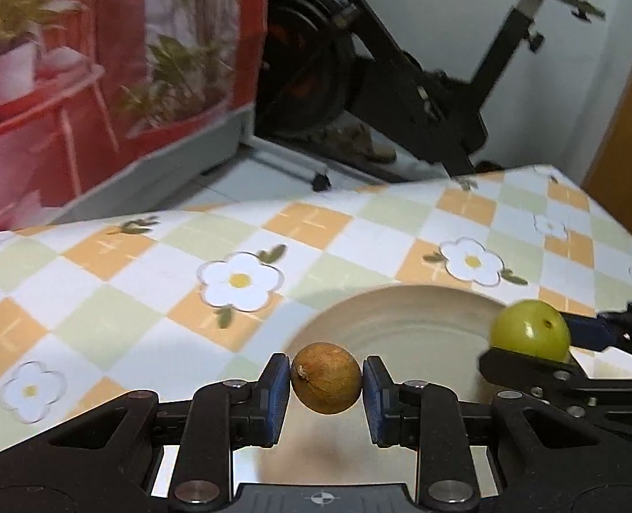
Q1. What's the front-to-back distance from the point at (190, 390) to the point at (337, 35), relative to the camera?
A1. 82.1 cm

Q2. Camera-wise, the point at (499, 236) or the point at (567, 340), which is closer?
A2. the point at (567, 340)

Q3. depth check: the point at (479, 270) vs the point at (254, 88), which is farther
A3. the point at (254, 88)

Q4. Depth reading at the point at (3, 41)?
A4. 48.2 cm

Q5. how far apart the point at (479, 270) and the point at (190, 390)
A5. 23.3 cm

Q6. Checking: how far is the point at (3, 41) from the point at (567, 340)?
A6. 79.0 cm

